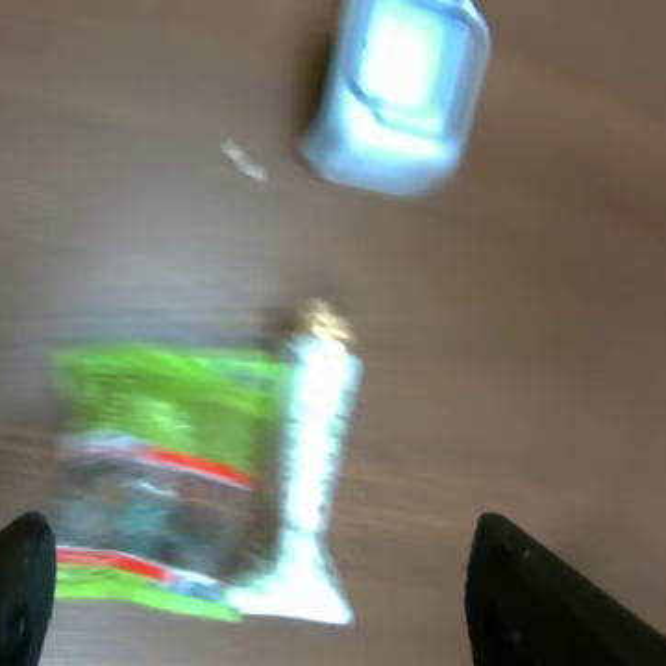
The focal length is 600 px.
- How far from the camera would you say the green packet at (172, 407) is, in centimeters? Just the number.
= 37.7
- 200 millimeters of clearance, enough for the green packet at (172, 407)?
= yep
